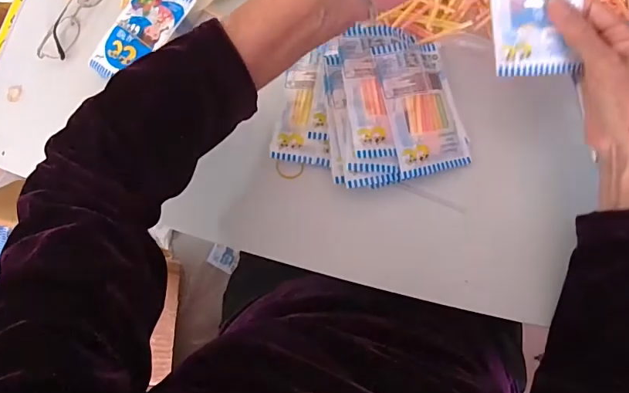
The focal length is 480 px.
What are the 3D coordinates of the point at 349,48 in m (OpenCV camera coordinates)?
(0.027, -0.114, 0.353)

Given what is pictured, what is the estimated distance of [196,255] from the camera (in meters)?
1.088

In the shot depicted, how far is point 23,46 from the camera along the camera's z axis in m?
0.469

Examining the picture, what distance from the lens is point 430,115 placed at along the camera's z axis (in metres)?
0.360

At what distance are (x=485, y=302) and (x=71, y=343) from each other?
0.991ft

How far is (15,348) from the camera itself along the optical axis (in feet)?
0.618

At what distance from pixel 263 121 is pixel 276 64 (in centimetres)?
11.3

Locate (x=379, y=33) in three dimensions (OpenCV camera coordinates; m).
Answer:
(0.051, -0.131, 0.363)

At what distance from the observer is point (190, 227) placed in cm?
40.1

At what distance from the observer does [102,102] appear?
0.278m

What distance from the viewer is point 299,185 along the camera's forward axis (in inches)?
15.50

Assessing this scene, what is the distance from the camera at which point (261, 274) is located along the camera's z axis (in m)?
0.582

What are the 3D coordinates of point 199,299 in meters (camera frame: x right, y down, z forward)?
(-0.272, 0.244, 1.083)

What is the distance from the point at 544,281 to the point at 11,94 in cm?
58.4

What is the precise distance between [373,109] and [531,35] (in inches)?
5.08

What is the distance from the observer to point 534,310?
35.3 centimetres
